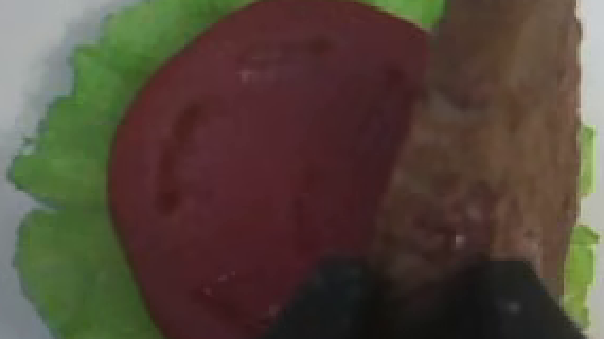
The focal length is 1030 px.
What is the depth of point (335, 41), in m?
0.210
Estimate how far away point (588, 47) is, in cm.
24.2
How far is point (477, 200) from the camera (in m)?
0.116
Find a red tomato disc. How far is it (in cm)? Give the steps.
Location: (255, 153)
Edge pixels: (132, 270), (419, 28)
Apparent span = sqrt((419 - 132)^2 + (270 - 28)^2) = 375 px
True span ≈ 7.6 cm
Distance = focal length * true span / apparent span = 1030 * 7.6 / 375 = 20.9 cm
